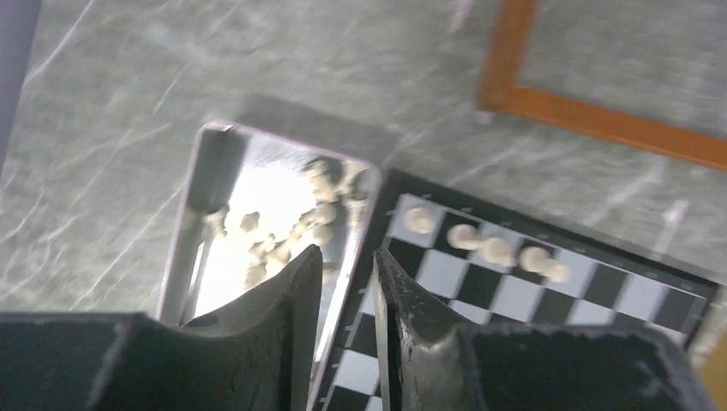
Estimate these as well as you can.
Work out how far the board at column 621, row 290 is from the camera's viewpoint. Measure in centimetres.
28.7
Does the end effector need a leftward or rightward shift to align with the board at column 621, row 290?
right
